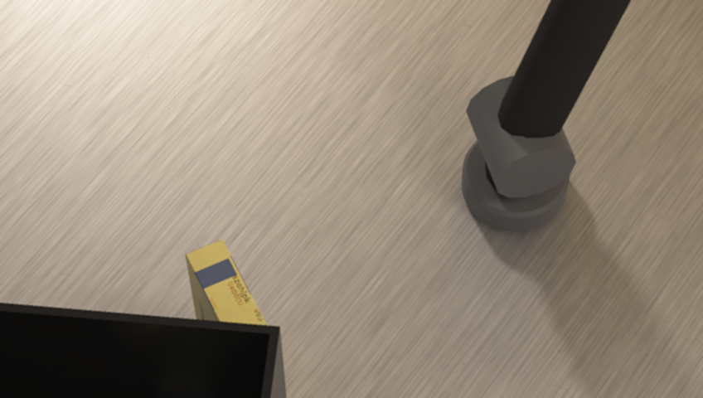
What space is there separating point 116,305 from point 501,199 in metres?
0.405

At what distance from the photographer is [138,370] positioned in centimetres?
170.8

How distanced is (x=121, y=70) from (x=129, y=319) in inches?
18.82

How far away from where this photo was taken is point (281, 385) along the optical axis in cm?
168.1

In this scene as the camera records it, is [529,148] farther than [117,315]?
Yes

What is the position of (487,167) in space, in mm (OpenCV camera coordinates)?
(138, -32, 1898)

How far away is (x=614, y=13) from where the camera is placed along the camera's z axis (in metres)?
1.674

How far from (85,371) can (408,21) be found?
580 millimetres

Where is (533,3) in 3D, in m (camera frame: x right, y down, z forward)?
(0.202, -0.217, 2.075)

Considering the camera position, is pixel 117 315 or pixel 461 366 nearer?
pixel 117 315

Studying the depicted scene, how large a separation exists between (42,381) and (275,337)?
0.265 meters

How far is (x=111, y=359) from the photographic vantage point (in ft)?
5.558

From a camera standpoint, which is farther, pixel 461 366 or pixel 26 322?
pixel 461 366

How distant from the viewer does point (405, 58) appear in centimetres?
203.8

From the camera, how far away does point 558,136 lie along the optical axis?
1828 mm

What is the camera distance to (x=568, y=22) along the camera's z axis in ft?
5.540

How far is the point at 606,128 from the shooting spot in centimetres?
198.8

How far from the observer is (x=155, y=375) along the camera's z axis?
1714 mm

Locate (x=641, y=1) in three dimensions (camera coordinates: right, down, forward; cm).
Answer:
(32.2, -22.0, 207.5)

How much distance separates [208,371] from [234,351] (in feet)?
0.177

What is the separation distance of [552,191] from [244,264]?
1.061ft
